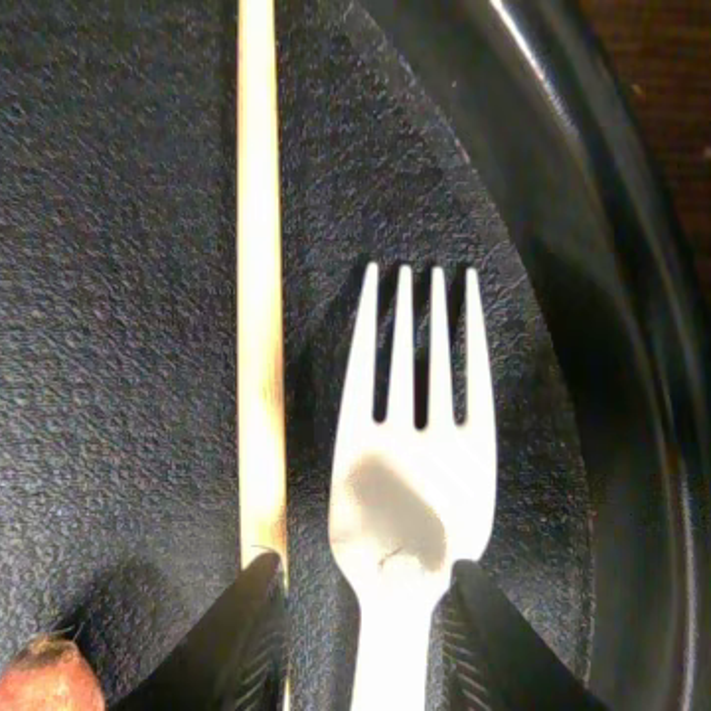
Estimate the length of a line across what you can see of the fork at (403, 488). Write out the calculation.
Actual size ≈ 2.5 cm
Opposite edges: (333, 485), (494, 494)
Apparent size = √((494 - 333)² + (494 - 485)²) = 161 px
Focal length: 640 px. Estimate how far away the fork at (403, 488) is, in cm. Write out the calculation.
Distance = focal length × actual size / apparent size = 640 × 2.5 / 161 = 9.9 cm
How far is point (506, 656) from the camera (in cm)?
6.4
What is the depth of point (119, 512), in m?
0.109
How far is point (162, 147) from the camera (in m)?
0.096
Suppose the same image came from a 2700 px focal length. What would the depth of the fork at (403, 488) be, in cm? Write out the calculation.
Distance = focal length × actual size / apparent size = 2700 × 2.5 / 161 = 41.9 cm
